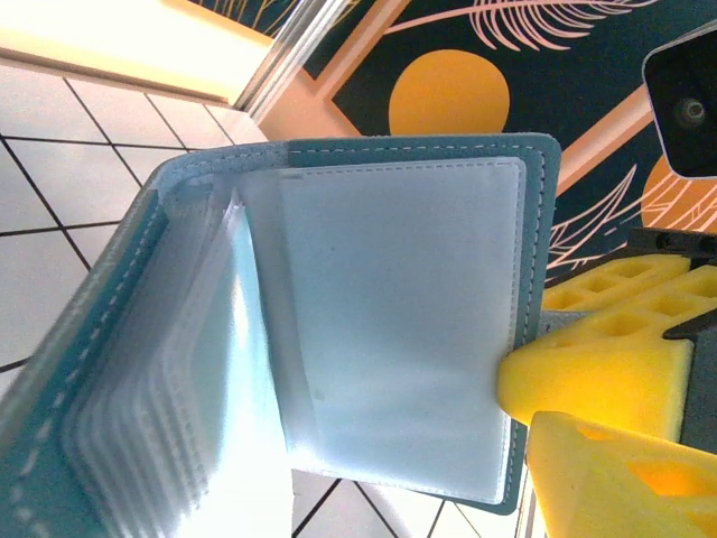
Looking at the wrist camera feed, what's the up/down separation between the card holder near 309,305 and the gripper's pointing line? I need it in cm.
It's 1.6 centimetres up.
how far left or right do the fingers have to go to be in line with the card holder near 309,305
I need it in cm.
Something like 1.3 centimetres to the left.
